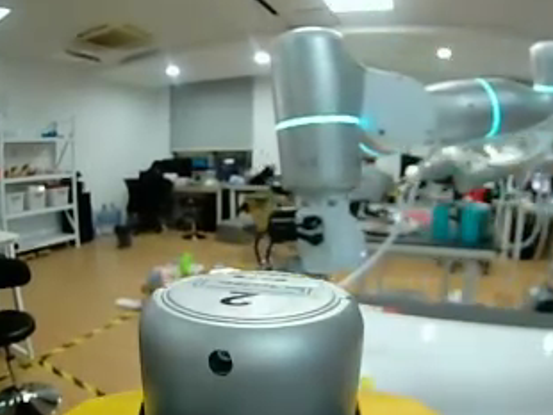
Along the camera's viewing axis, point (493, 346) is 0.56 meters out.
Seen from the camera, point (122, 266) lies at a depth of 3.75 meters.
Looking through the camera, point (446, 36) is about 3.51 meters away.
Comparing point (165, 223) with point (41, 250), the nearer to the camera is point (41, 250).
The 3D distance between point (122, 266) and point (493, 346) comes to 3.79 meters.
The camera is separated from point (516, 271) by 3.64 meters.
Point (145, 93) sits 5.62 meters from the camera.
